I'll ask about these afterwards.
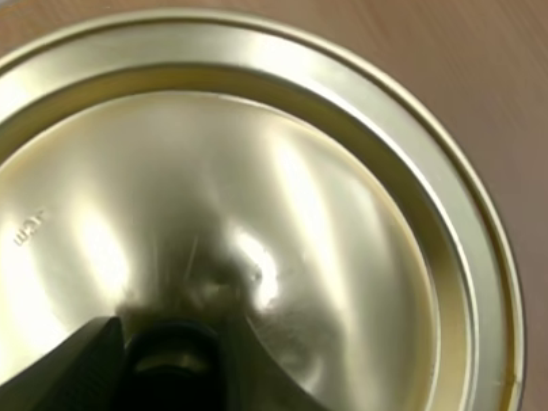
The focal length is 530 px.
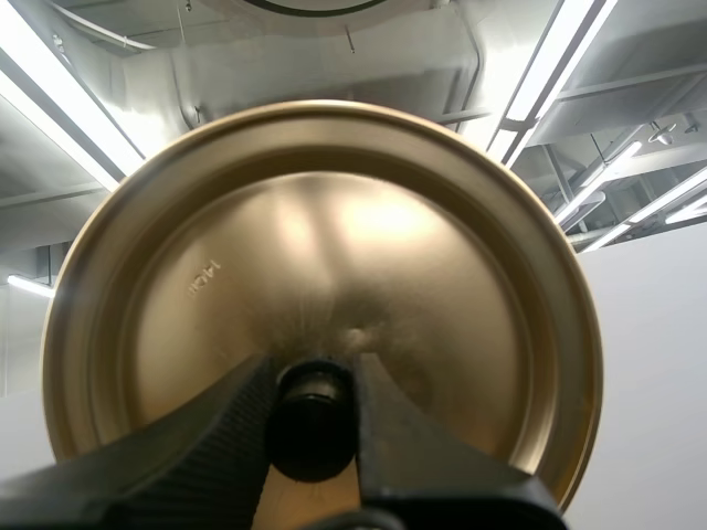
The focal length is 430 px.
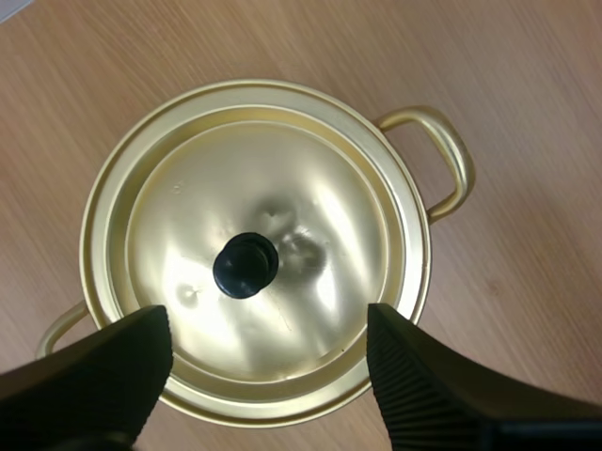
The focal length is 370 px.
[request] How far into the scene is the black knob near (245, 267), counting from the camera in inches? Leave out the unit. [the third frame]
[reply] 6
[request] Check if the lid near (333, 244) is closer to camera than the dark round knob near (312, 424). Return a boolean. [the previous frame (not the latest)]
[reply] False
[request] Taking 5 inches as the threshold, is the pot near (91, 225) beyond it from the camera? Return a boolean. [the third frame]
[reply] True
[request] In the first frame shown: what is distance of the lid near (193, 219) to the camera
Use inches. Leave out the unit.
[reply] 6
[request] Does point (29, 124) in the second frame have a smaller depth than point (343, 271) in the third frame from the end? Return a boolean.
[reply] False
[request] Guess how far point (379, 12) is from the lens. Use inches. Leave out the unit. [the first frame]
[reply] 11
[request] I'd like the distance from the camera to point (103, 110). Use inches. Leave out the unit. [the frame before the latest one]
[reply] 64
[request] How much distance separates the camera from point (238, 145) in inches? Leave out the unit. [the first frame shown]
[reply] 6
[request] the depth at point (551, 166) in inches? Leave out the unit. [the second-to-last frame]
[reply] 159
